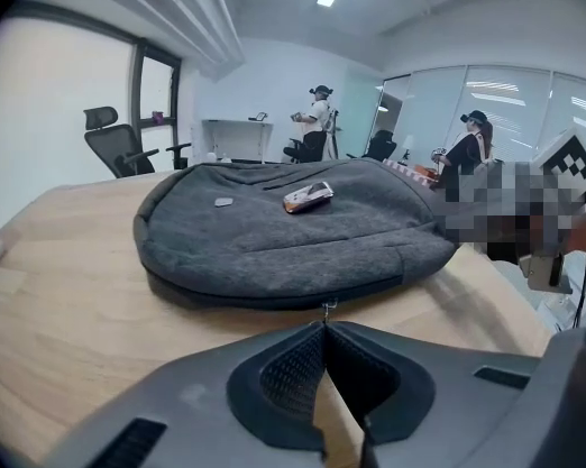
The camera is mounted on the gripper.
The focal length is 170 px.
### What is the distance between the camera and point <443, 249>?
0.143 metres

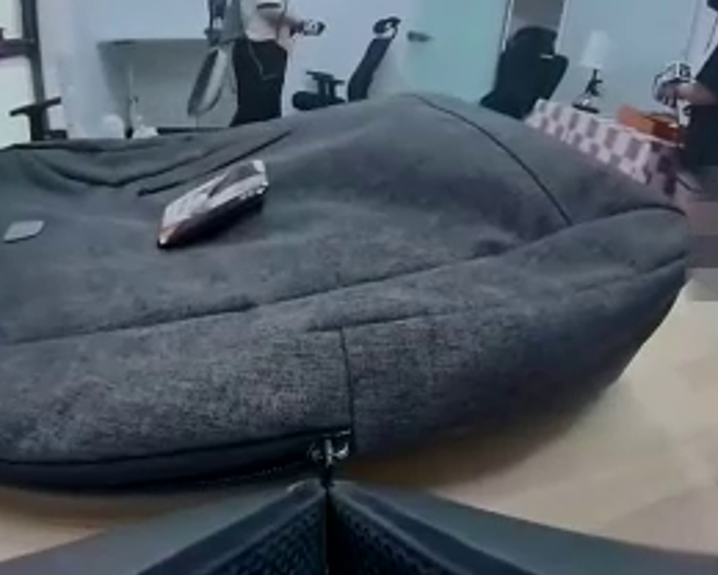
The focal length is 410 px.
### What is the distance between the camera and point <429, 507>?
0.081 metres

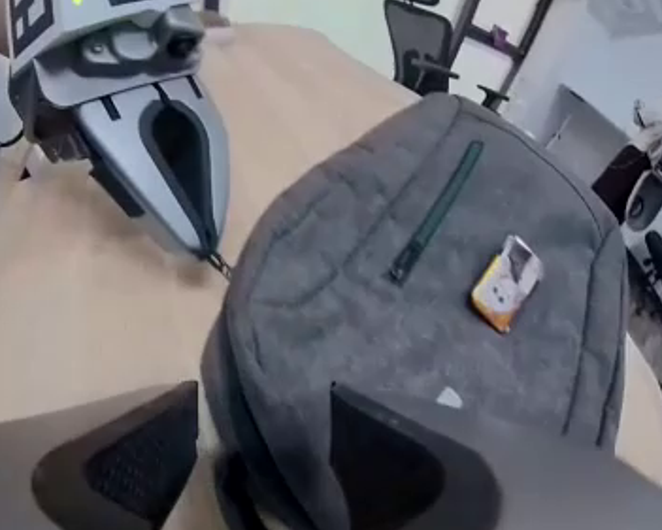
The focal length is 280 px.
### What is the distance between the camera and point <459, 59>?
1.798 metres

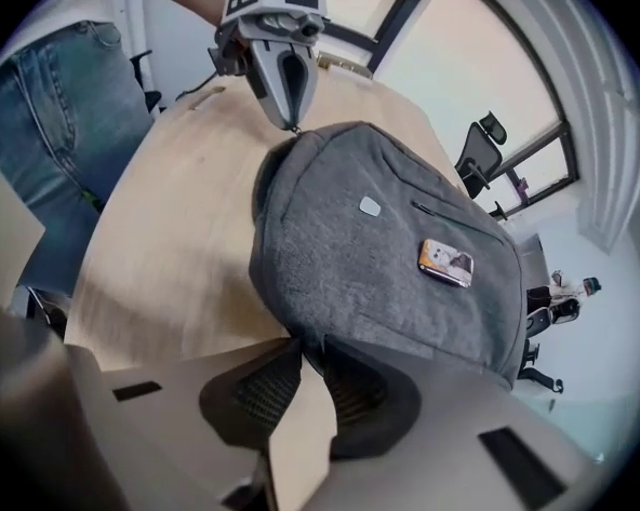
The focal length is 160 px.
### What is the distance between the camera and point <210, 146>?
0.167 metres

